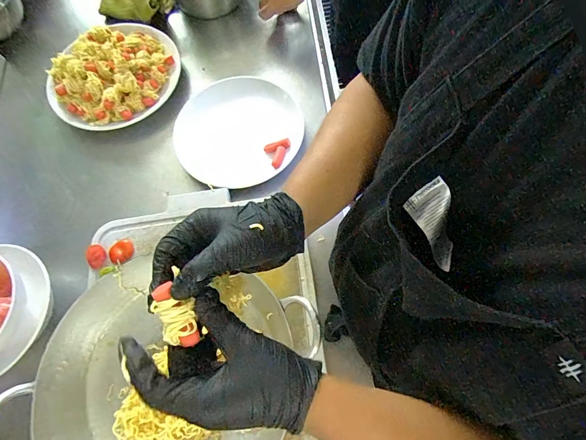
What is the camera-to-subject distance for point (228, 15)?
0.771 metres

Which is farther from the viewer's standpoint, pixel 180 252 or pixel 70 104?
pixel 70 104

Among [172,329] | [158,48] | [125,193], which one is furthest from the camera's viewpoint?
[158,48]

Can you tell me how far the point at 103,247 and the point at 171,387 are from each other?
1.300 ft

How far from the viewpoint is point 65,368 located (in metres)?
0.482

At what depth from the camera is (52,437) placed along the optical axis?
0.444 meters

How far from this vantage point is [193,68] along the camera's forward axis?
2.383 ft

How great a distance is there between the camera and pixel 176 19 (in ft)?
2.546

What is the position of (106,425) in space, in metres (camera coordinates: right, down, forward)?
(-0.248, 0.274, 0.480)

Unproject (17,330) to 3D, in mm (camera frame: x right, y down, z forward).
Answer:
(-386, 155, 509)

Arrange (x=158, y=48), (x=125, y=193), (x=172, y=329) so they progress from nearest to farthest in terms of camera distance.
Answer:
(x=172, y=329) → (x=125, y=193) → (x=158, y=48)

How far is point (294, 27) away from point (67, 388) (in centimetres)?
74.8

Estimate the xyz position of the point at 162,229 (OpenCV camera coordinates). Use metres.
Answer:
(-0.212, 0.015, 0.580)

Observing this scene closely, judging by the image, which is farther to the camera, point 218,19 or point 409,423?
point 218,19

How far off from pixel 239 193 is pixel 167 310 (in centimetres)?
34.9

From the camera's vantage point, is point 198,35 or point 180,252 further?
point 198,35

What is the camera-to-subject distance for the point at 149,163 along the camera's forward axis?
655mm

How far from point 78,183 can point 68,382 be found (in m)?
0.366

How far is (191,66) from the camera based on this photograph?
727 millimetres

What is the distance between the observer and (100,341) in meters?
0.511

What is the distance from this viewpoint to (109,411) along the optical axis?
488 millimetres

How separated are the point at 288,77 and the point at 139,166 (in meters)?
0.330

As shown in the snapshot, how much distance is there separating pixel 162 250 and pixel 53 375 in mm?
326
